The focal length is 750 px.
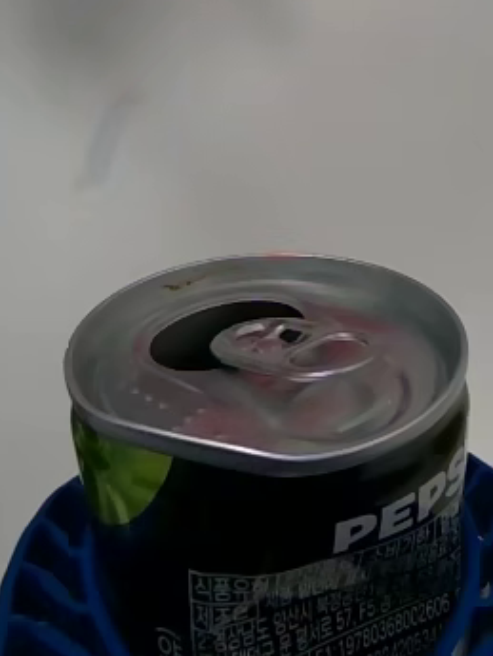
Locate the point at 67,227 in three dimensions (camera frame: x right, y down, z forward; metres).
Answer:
(-0.097, -0.055, 0.406)

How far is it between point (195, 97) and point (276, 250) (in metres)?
0.135

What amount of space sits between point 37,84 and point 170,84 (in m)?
0.100

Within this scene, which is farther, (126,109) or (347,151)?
(126,109)

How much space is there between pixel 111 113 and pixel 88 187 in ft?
0.196

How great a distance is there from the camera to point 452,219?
342 millimetres

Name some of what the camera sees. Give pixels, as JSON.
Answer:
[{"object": "dark Pepsi label", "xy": [284, 514]}]

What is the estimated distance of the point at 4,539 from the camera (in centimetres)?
32.0

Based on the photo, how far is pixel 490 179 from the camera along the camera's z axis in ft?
1.145

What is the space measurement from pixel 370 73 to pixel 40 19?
0.263 metres

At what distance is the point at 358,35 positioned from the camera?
43.0 cm

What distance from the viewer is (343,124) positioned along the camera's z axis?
394 mm

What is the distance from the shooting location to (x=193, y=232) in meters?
0.379

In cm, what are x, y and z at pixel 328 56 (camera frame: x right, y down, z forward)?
(4.8, -16.2, 42.7)

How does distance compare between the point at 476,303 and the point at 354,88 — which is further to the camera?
the point at 354,88

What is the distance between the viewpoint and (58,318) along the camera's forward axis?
1.221 feet

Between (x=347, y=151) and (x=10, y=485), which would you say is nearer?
(x=10, y=485)

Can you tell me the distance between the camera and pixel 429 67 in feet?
1.317
